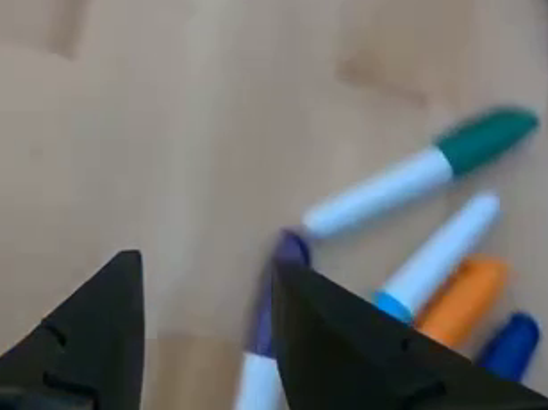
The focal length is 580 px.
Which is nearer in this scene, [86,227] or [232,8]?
[86,227]

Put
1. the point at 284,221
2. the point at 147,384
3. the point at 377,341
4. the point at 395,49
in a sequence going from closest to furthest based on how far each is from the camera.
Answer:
the point at 377,341 < the point at 147,384 < the point at 284,221 < the point at 395,49

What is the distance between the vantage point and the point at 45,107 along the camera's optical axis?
0.175m

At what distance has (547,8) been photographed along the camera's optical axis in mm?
231

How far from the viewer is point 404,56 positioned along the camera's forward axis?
0.696 feet

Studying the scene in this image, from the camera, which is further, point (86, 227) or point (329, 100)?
point (329, 100)

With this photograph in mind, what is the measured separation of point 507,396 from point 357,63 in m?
0.157

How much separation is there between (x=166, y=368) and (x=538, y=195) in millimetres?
138

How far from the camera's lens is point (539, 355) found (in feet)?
0.671

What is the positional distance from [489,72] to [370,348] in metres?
0.171

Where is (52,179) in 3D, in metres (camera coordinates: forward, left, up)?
(0.172, 0.069, 0.008)

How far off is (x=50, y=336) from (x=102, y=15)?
5.72 inches

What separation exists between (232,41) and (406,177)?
0.072 m

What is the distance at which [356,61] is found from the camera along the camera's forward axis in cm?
20.7

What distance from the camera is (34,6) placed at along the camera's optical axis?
18.0 centimetres

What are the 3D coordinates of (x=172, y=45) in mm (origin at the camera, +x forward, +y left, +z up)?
(190, 34, 54)

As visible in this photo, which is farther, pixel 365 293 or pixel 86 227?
pixel 365 293

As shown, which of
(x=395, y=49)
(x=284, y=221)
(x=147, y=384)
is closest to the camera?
(x=147, y=384)

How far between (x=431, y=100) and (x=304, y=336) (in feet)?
0.467

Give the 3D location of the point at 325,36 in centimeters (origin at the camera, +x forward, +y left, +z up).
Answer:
(20.6, -1.7, 5.9)

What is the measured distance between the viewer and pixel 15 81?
17.4 centimetres

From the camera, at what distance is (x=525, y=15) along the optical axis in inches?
8.98

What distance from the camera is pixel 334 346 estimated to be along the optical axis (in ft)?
0.261
